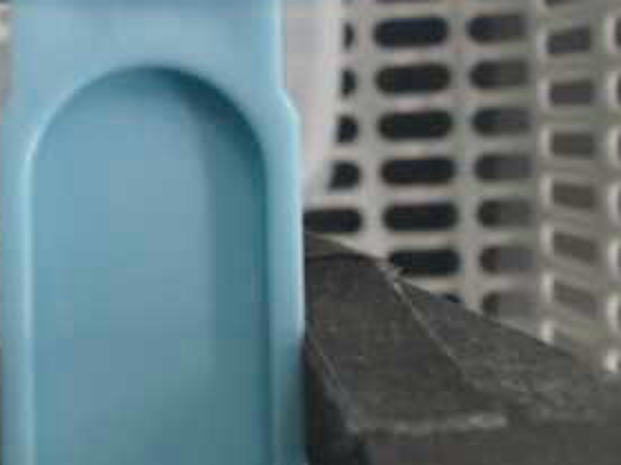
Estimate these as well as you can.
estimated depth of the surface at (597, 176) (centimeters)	39
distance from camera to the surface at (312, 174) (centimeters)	36
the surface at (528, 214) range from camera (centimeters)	44
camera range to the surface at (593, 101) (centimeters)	41
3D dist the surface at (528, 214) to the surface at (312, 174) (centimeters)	10
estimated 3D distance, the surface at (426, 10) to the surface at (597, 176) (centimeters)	8
